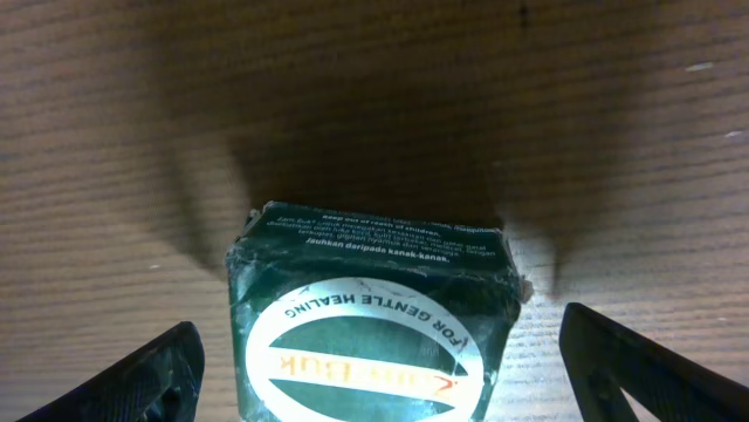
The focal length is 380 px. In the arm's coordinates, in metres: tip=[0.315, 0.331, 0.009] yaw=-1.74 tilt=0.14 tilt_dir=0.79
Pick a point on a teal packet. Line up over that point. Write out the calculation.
Teal packet: pixel (376, 298)
Spot straight below the gripper: (370, 348)
Error right in the image ≈ 0.003 m
Error up in the image ≈ 0.021 m
Image right, in the arm's axes = (cos(yaw), sin(yaw)) = (cos(-1.74), sin(-1.74)) = (-0.168, -0.986)
Image up, in the arm's axes = (-sin(yaw), cos(yaw)) = (0.986, -0.168)
Move = error right × image right + error up × image up = 0.003 × (-0.168, -0.986) + 0.021 × (0.986, -0.168) = (0.020, -0.006) m
New position = tip + move = (0.315, 0.331) + (0.020, -0.006) = (0.335, 0.325) m
Distance to move = √(0.020² + (-0.006)²) = 0.021 m
Lined up before moving (within 0.02 m)? 0.021 ≥ 0.02, so no
